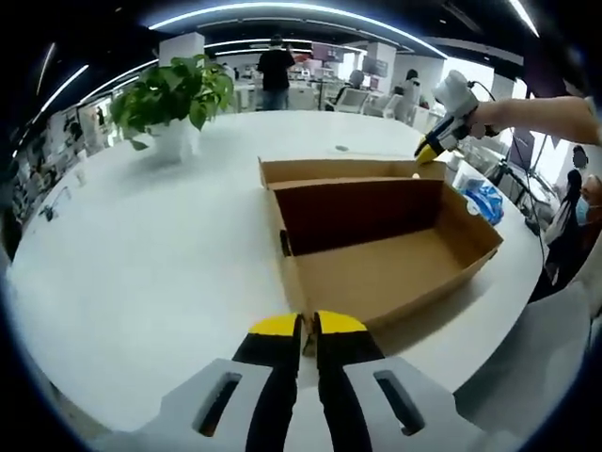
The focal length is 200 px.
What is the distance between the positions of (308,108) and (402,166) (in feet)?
9.611

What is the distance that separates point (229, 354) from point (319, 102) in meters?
3.607

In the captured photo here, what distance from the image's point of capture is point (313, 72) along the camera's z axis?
106.21 inches

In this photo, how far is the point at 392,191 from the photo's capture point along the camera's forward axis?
26.1cm

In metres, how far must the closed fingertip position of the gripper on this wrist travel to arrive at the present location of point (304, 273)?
0.112

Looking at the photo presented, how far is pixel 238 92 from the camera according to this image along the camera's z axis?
246.2 centimetres

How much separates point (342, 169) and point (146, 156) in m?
0.661

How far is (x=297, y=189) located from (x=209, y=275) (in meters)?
0.152

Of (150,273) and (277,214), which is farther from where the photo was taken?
(150,273)

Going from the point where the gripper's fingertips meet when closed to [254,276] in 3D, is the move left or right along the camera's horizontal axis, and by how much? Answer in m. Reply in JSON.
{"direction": "left", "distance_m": 0.063}

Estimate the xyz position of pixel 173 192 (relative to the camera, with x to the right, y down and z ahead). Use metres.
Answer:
(-0.284, -0.066, 0.344)

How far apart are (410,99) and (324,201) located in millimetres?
3494

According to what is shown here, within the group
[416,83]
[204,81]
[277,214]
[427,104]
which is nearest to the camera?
[277,214]

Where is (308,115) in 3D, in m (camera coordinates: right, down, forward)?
(0.002, -0.532, 0.871)

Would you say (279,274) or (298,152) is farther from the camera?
(298,152)

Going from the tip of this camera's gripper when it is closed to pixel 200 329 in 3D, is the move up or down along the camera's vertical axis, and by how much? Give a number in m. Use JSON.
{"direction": "down", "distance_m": 0.063}

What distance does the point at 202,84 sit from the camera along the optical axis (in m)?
0.366

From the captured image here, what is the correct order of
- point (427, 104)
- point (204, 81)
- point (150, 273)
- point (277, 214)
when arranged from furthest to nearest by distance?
point (427, 104) > point (204, 81) > point (150, 273) > point (277, 214)

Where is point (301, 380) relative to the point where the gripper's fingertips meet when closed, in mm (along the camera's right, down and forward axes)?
(-4, 98, 21)

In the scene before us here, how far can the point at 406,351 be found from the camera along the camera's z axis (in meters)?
0.166

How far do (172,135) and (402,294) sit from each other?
0.588 m

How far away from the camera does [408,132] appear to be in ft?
2.931

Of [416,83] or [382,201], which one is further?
[416,83]

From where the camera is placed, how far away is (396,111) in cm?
287.9

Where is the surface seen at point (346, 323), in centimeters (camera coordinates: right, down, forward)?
(1.9, 5.0, 9.0)

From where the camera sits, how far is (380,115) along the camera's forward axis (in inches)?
107.69

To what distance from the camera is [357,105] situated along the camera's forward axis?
2391 millimetres
